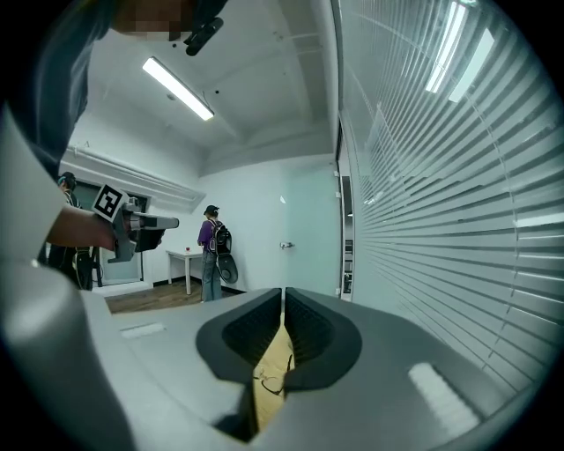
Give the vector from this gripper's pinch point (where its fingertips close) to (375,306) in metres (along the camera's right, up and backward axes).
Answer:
(0.443, -0.343, -0.389)

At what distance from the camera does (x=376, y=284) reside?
1.735 feet

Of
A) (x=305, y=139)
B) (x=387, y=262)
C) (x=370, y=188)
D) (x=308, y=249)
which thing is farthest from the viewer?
(x=305, y=139)

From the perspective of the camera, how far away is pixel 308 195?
1949mm

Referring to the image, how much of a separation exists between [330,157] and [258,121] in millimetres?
1706

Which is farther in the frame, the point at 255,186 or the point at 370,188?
the point at 255,186

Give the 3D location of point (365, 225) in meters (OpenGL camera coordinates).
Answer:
(0.492, -0.015, -0.731)

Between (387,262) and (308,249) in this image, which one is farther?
(308,249)

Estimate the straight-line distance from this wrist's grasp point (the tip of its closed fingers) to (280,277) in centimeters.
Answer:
199.8

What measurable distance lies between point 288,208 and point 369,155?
4.878 feet

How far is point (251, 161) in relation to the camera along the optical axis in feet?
7.98

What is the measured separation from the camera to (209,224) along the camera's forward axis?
6.188ft

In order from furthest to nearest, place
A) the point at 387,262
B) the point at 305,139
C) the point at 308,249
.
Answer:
the point at 305,139 > the point at 308,249 > the point at 387,262

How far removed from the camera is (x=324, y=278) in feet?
5.75

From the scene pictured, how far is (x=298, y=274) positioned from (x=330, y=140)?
88.50 inches

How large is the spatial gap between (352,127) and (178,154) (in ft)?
10.99

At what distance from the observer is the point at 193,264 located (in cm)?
257.8

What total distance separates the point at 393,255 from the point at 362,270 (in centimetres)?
36.7

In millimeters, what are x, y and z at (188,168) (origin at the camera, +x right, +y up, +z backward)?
(-2232, 1284, -2596)

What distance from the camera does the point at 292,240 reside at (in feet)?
6.41

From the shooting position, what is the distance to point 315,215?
1.89 m

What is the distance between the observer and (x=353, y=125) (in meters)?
0.76

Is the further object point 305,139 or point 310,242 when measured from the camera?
point 305,139

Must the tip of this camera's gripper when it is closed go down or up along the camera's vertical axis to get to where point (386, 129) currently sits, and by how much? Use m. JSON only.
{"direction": "up", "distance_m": 0.426}

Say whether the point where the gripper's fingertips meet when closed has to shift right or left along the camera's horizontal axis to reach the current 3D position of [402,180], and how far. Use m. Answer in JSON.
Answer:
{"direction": "right", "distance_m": 0.408}

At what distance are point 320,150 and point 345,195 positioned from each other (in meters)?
0.87

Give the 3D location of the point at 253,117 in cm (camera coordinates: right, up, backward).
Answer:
(-60.8, 212.6, -222.4)
